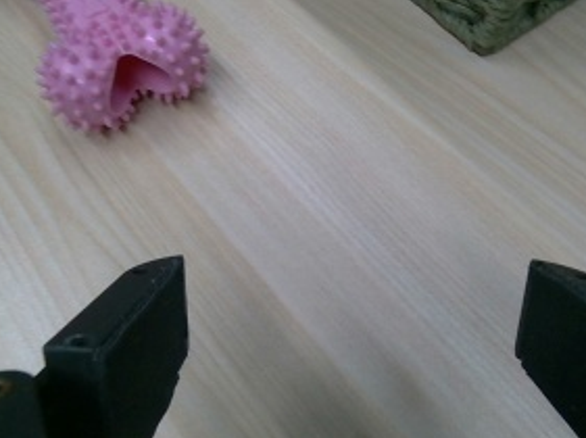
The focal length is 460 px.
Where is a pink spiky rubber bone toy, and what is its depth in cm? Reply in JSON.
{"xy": [126, 55], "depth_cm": 15.3}
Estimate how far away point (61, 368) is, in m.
0.062
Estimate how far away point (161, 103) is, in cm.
17.5
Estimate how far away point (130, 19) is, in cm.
15.4
